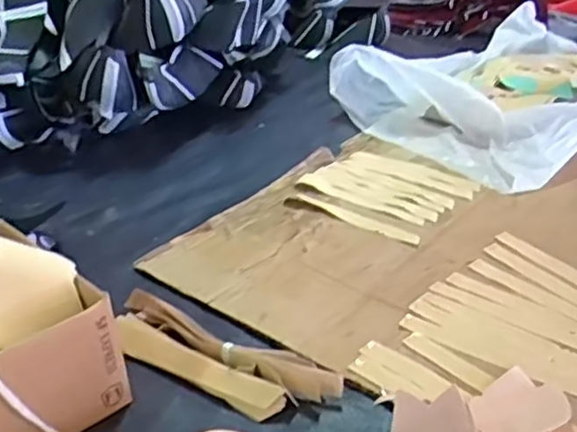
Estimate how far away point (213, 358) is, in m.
0.559
